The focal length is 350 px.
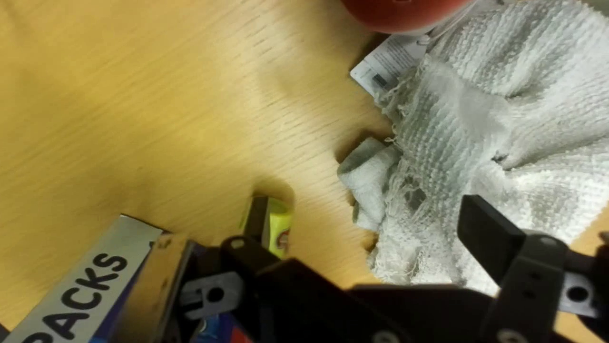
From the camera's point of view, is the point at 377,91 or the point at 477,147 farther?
the point at 377,91

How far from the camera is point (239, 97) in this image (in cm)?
26.6

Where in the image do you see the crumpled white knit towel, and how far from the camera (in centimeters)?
(470,128), 20.0 centimeters

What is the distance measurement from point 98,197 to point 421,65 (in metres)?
0.284

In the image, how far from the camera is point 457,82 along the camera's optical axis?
0.225 metres

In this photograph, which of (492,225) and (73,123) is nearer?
(492,225)

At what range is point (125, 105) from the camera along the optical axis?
27.1 centimetres

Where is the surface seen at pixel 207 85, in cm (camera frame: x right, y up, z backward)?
(-7.5, 6.6, -26.3)

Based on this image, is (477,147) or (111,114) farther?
(111,114)

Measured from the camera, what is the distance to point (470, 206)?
0.145 meters

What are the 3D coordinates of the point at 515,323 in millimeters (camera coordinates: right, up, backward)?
(43, -31, -71)

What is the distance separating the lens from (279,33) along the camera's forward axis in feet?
0.810

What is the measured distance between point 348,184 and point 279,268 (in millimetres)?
180

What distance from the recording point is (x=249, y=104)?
0.269 meters

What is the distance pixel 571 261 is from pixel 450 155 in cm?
10.1

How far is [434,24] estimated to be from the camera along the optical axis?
21.0cm

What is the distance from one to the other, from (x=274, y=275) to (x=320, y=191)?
212 millimetres

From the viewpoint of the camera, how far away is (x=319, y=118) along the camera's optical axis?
0.895 ft
